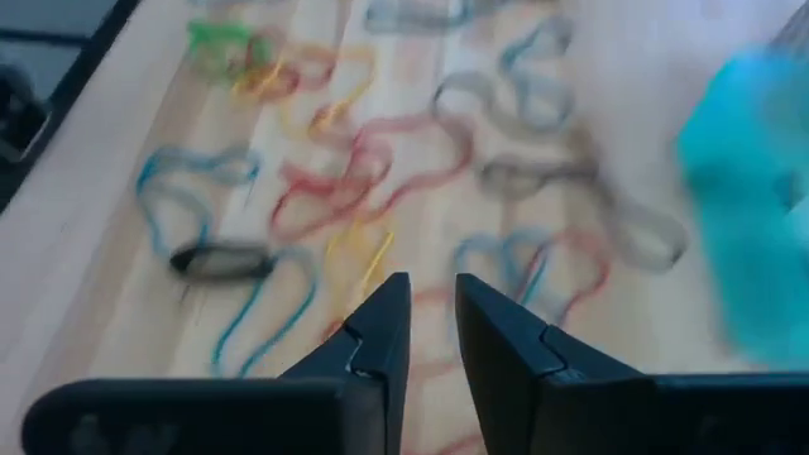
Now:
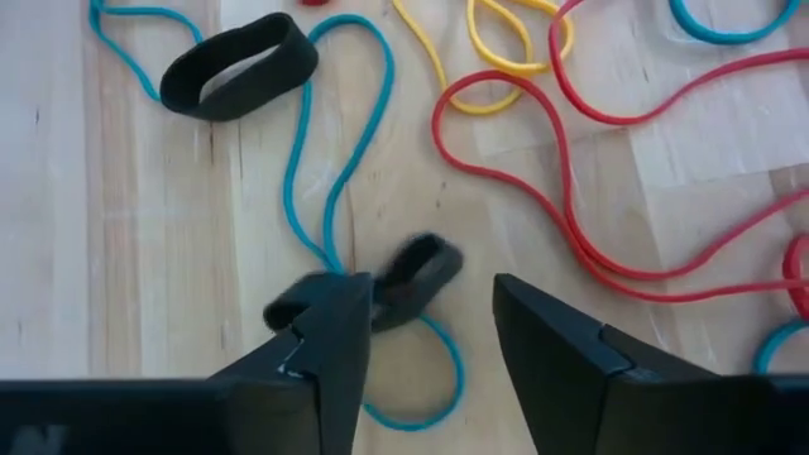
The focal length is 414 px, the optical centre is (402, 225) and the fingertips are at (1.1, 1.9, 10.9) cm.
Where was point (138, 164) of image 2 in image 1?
[125, 290]
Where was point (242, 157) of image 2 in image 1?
[201, 313]
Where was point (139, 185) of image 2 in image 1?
[118, 305]
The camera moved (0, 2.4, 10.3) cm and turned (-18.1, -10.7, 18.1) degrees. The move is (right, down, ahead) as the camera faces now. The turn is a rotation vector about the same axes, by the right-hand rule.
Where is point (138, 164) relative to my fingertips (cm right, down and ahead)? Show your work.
Same point in image 1: (125, 290)
Lens distortion: small
With the camera's turn undone = (125, 290) rotated by (18.1, 10.7, -18.1) degrees = (240, 222)
Shift in x = 240 − 138 = 102 px
Pixels from centre = 240 − 402 = -162 px
Depth = (focal length × move right − pixels from centre × move ahead) ÷ shift = (414 × 0 − (-162) × 10.3) ÷ 102 = (0 − (-1668.6)) ÷ 102 = 1668.6 ÷ 102 = 16.4 cm
Right of the camera = (x − centre x) × depth ÷ focal length = (138 − 402) × 16.4 ÷ 414 = -10.5 cm
Down from the camera = (y − centre y) × depth ÷ focal length = (164 − 225) × 16.4 ÷ 414 = -2.4 cm
From the fingertips = (right, down, depth) − fingertips = (-10.5, -2.4, 16.4) − (1.1, 1.9, 10.9) = (-11.6, -4.3, 5.5) cm
Between the fingers? no
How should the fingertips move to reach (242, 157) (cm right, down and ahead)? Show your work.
Same point in image 1: (201, 313)
Lens distortion: small
With the camera's turn undone = (201, 313) rotated by (18.1, 10.7, -18.1) degrees = (307, 222)
Shift in x = 307 − 242 = 65 px
Pixels from centre = 307 − 402 = -95 px
Depth = (focal length × move right − pixels from centre × move ahead) ÷ shift = (414 × 0 − (-95) × 10.3) ÷ 65 = (0 − (-978.5)) ÷ 65 = 978.5 ÷ 65 = 15.1 cm
Right of the camera = (x − centre x) × depth ÷ focal length = (242 − 402) × 15.1 ÷ 414 = -5.8 cm
Down from the camera = (y − centre y) × depth ÷ focal length = (157 − 225) × 15.1 ÷ 414 = -2.5 cm
From the fingertips = (right, down, depth) − fingertips = (-5.8, -2.5, 15.1) − (1.1, 1.9, 10.9) = (-6.9, -4.4, 4.2) cm
Between the fingers? no
